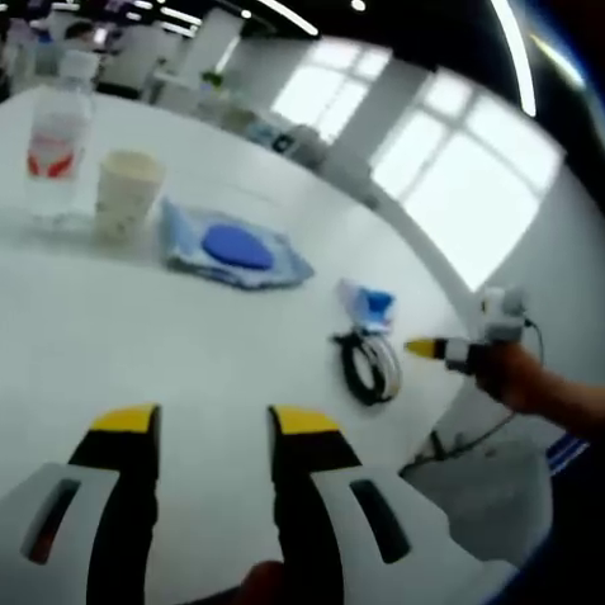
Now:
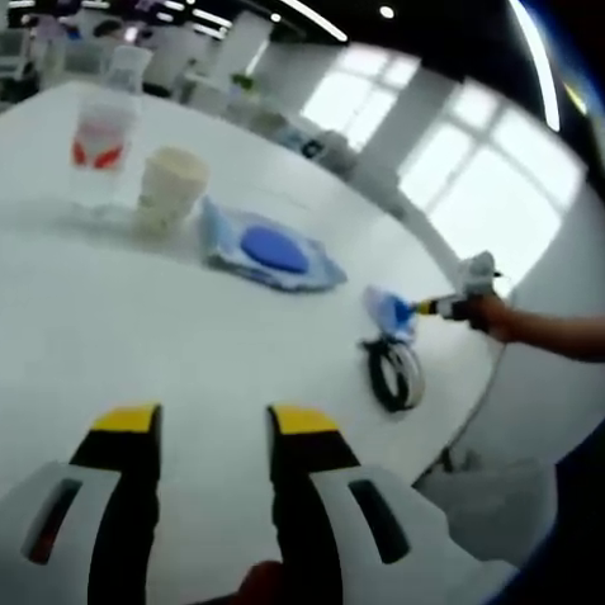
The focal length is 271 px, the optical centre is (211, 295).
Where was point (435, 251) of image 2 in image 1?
[411, 239]
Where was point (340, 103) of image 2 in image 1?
[311, 97]
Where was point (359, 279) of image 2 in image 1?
[330, 272]
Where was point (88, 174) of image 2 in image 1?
[42, 184]
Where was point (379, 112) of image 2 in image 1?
[351, 104]
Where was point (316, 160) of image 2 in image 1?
[287, 154]
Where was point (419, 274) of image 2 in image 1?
[393, 263]
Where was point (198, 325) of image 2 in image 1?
[157, 329]
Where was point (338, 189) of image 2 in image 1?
[308, 182]
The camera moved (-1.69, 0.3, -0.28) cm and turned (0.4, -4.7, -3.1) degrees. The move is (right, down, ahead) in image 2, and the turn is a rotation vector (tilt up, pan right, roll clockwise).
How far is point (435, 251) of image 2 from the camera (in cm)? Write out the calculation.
Same point in image 1: (411, 239)
Lens distortion: too large to triangulate
Depth ≈ 179.9 cm
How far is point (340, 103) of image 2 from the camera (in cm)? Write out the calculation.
Same point in image 1: (311, 97)
Lens distortion: too large to triangulate
Depth ≈ 277.0 cm
